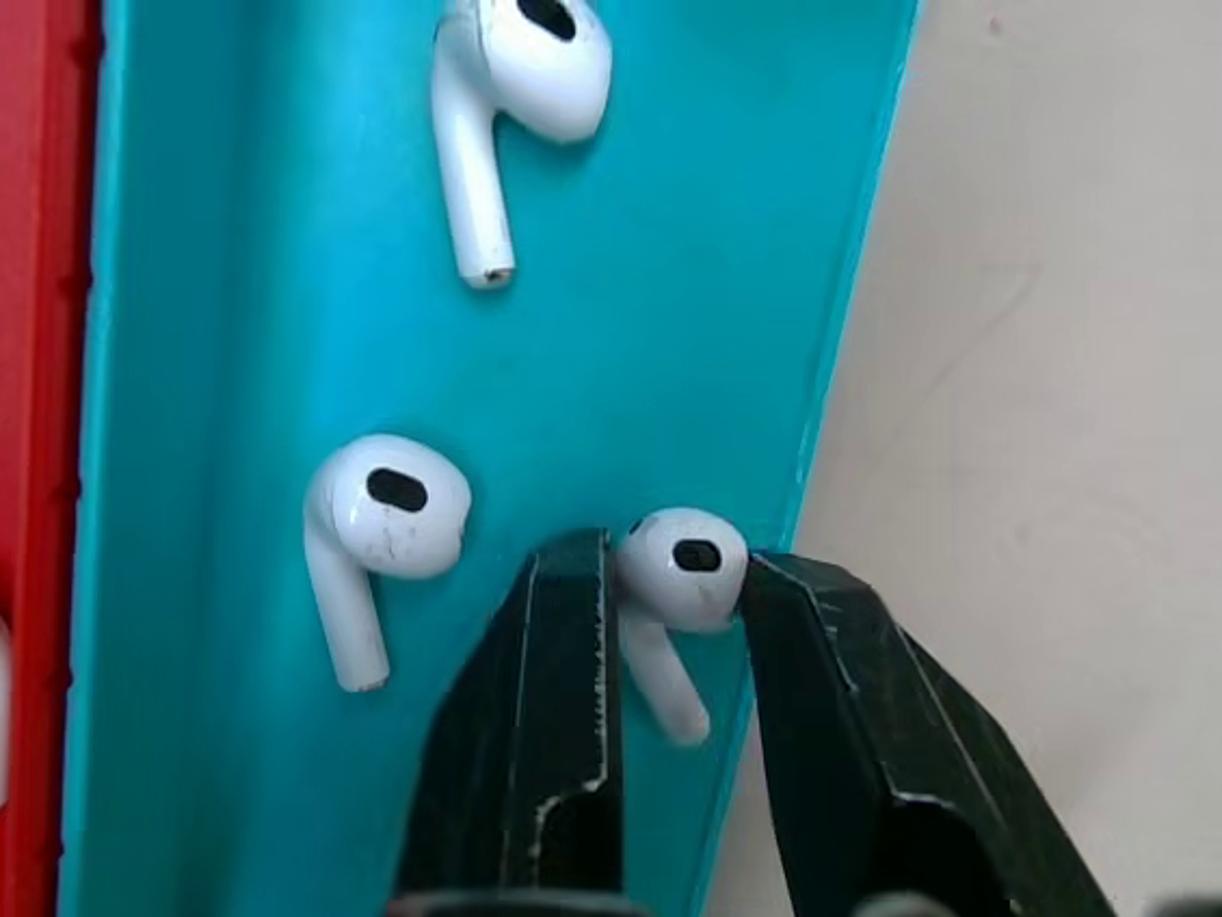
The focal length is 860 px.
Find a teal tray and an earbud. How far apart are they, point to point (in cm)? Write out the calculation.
Teal tray: pixel (280, 303), depth ≈ 8.7 cm
Earbud: pixel (386, 509), depth ≈ 9.0 cm
Offset across the image ≈ 2.3 cm
Depth offset = 9.0 − 8.7 = 0.3 cm
Straight-line distance = √(offset across the image² + depth offset²) = √(2.3² + 0.3²) = 2.3 cm
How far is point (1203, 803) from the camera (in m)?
0.141
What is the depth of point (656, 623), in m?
0.100
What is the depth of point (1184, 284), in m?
0.118
